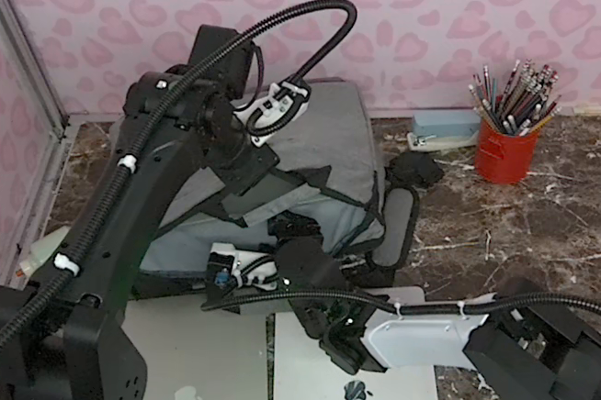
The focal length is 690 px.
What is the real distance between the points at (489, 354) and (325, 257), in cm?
24.7
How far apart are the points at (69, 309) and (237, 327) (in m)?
0.49
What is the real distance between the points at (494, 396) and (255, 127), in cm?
47.8
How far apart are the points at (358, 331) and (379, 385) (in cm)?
19.1
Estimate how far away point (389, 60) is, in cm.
118.7
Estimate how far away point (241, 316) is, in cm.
95.9
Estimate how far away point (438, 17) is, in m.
1.12
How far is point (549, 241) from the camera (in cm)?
106.4
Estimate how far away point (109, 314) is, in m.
0.50
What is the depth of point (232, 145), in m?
0.71
